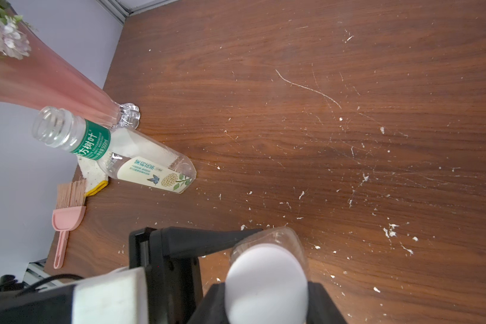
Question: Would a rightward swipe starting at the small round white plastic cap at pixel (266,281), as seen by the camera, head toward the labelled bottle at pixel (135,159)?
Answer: no

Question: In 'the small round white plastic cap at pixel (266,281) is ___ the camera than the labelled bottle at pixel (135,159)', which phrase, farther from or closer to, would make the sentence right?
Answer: closer to

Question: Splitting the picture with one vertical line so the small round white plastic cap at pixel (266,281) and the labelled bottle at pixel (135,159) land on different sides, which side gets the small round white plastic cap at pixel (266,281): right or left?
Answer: right

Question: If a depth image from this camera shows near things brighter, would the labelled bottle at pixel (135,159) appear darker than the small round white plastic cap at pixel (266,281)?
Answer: yes

